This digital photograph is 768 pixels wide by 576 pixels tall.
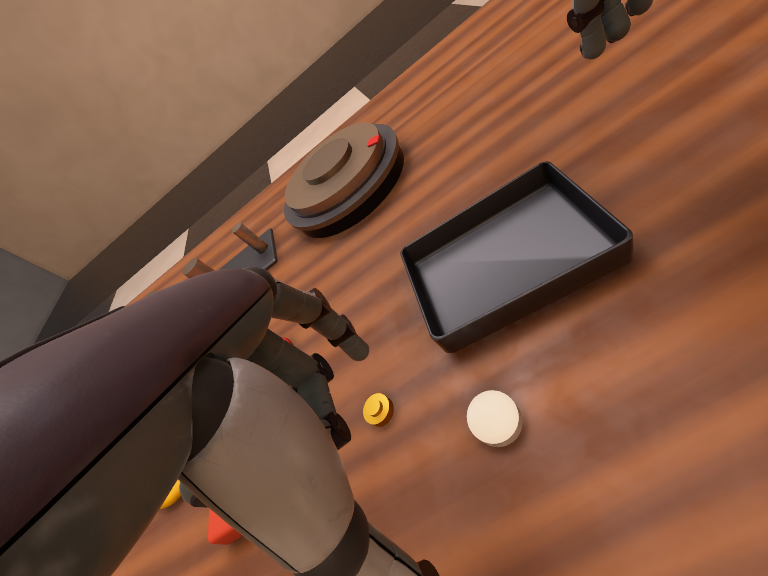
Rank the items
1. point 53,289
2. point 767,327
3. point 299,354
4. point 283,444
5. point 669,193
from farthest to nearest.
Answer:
point 53,289 → point 669,193 → point 767,327 → point 299,354 → point 283,444

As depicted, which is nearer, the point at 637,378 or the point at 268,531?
the point at 268,531

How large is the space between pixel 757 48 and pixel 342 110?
115.25 inches

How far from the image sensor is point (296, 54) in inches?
167.57

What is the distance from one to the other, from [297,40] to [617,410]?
5.094 m

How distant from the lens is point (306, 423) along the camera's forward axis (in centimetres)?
8.5

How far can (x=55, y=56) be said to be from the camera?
3.642 m

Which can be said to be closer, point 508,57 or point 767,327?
point 767,327

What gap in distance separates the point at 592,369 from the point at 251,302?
0.749 ft

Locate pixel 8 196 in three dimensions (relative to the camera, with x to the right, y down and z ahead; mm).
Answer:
(-4516, -1100, 4262)

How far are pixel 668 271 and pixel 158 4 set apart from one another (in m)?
5.117

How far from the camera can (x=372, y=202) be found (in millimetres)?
474

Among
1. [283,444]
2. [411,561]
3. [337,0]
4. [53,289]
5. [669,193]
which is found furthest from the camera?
[53,289]

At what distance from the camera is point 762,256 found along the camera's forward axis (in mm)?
221

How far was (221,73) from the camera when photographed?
4.149m

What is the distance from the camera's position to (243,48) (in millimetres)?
4067

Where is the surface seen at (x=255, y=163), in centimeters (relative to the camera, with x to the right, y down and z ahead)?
(-124.0, -120.1, 341.9)

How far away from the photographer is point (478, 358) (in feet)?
0.934

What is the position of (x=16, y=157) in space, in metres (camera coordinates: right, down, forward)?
(-4.205, -1.493, 4.055)

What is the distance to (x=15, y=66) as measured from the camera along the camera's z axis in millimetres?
3599

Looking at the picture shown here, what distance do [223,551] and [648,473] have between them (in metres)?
0.338

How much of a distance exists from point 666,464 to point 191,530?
401 millimetres

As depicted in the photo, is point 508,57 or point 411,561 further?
point 508,57
